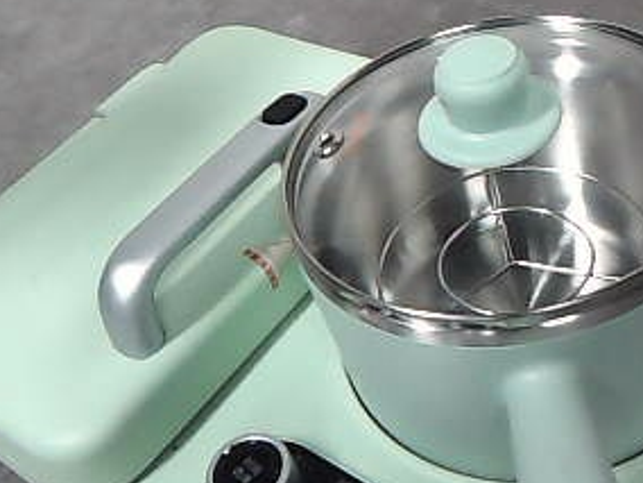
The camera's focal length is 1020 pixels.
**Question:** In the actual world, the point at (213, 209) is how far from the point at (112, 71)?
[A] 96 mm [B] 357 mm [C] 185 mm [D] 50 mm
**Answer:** B

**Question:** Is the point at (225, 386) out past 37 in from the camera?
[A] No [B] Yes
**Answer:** A

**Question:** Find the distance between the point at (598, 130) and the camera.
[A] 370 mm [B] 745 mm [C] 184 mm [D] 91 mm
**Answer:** A

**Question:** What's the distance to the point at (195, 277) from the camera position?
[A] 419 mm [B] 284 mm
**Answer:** A

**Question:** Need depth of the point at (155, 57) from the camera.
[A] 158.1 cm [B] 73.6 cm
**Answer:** B

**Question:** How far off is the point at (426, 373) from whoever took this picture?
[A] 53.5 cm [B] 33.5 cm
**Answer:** B

